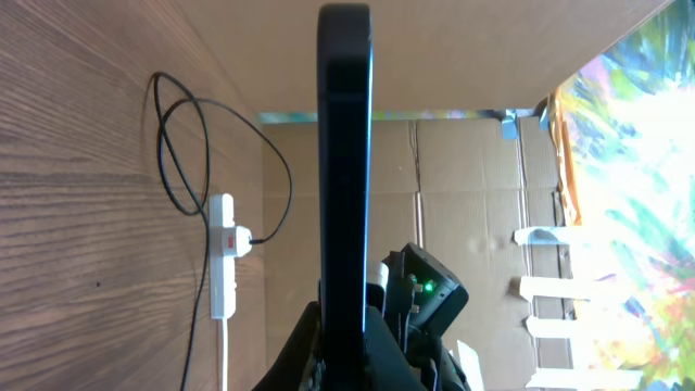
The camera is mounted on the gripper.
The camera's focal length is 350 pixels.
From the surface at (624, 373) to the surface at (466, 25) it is 1017 mm.
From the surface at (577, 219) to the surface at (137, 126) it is 1084 mm.
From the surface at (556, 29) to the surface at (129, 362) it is 777 mm.
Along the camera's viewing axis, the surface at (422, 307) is 300 mm out.
